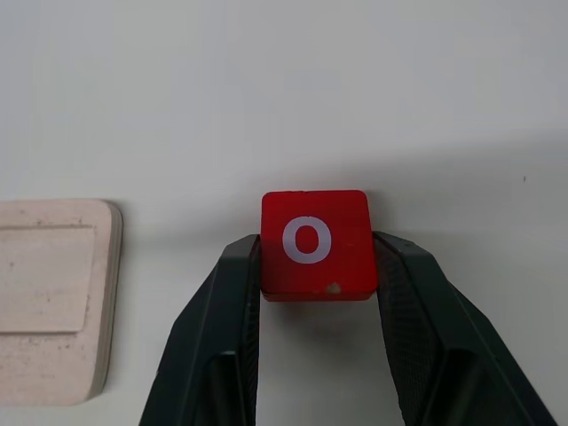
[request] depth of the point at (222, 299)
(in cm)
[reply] 6.7 centimeters.
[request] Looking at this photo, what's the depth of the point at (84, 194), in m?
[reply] 0.117 meters.
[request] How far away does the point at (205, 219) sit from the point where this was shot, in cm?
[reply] 11.3 centimeters.
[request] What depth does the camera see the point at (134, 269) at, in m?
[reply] 0.109 meters.
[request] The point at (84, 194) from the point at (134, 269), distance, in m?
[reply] 0.032 meters.
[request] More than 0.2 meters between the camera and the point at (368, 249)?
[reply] No.
